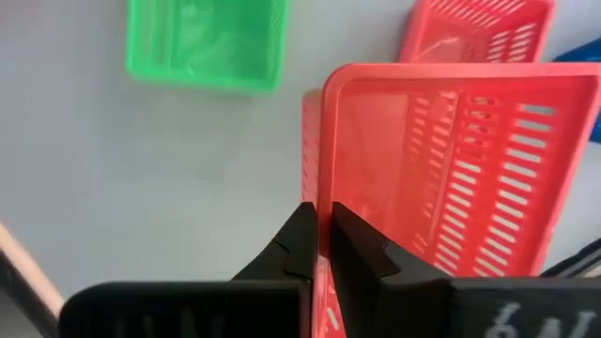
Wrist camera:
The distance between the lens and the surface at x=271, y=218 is 0.316 m.
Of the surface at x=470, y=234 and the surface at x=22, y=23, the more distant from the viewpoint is the surface at x=22, y=23.
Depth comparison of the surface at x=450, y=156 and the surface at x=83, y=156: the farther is the surface at x=83, y=156.
